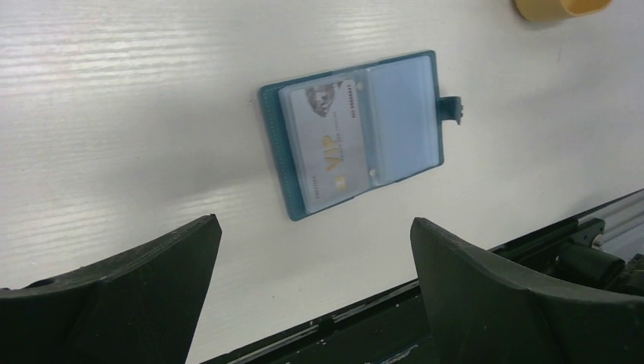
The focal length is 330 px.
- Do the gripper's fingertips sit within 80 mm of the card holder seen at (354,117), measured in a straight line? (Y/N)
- N.
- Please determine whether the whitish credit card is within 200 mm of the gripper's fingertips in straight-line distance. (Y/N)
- Y.
